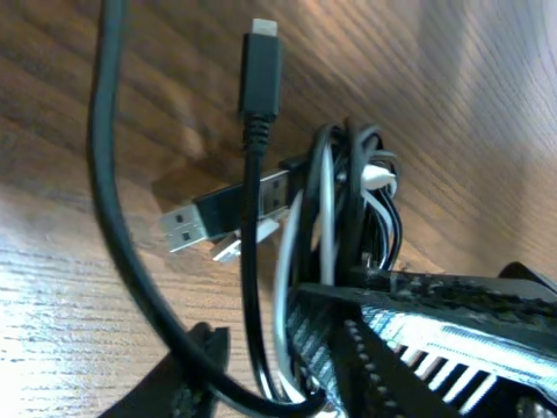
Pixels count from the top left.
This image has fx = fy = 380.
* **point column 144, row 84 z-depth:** 111 mm
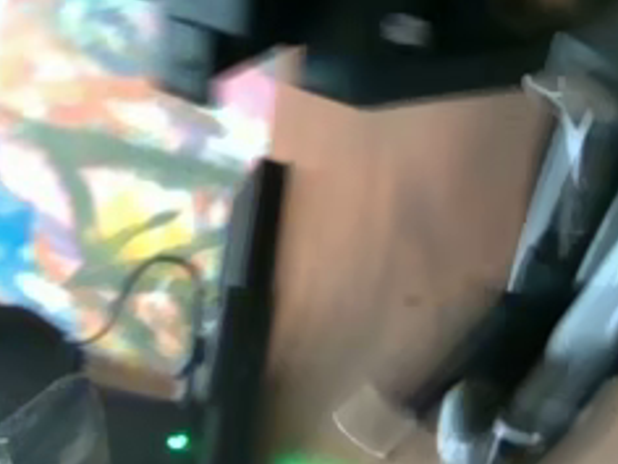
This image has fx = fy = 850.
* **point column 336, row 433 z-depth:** 368 mm
